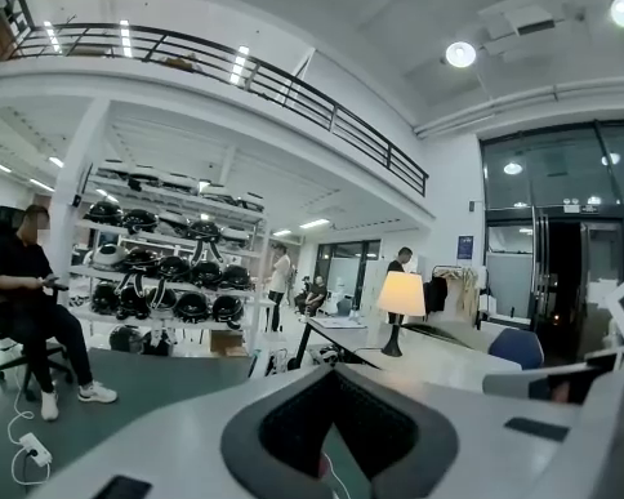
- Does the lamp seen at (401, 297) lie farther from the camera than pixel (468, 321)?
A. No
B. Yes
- A
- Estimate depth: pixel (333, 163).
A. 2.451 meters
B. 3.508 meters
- A
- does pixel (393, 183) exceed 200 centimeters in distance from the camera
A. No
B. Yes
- B
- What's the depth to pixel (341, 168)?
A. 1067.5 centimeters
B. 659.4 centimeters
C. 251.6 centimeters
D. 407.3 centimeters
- C
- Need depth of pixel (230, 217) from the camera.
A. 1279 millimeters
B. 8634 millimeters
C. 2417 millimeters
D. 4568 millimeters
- C
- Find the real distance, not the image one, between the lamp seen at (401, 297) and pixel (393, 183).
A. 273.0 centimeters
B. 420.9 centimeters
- A
